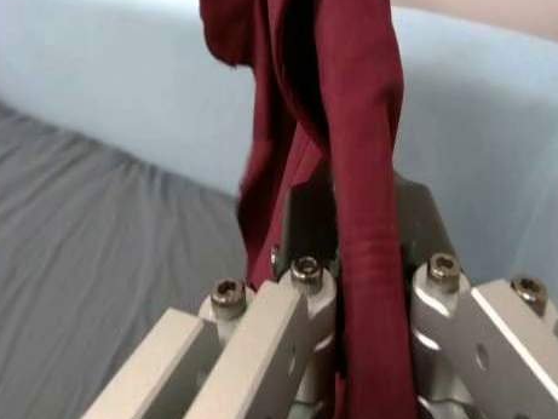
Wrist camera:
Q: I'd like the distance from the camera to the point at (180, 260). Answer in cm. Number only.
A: 70.8
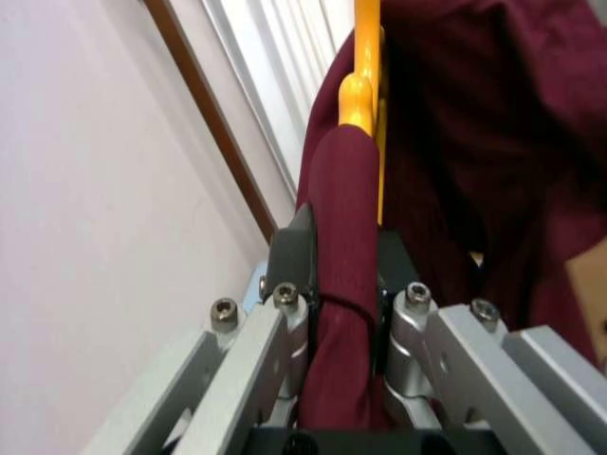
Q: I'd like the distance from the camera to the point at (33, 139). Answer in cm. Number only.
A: 48.5
